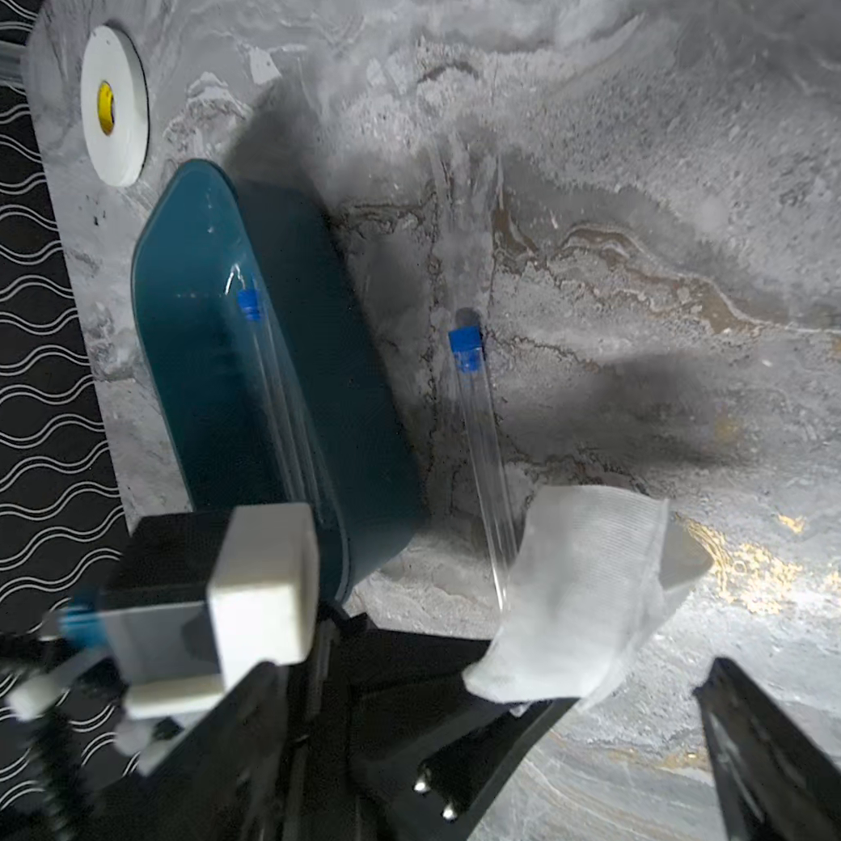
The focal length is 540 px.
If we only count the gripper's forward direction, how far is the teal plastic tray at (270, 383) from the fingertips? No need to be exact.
29cm more.
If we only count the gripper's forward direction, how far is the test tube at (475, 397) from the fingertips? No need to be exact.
19cm more.
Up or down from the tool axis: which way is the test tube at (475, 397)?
Move down.
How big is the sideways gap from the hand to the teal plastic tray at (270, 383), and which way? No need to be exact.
About 17cm left.
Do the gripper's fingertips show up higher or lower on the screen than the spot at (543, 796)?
The gripper's fingertips are higher in the camera image.
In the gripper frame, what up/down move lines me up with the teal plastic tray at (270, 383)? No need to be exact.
Go 9cm down.
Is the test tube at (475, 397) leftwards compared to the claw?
yes
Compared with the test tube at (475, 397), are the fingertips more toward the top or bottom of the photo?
The fingertips are closer to the bottom edge than the test tube at (475, 397).
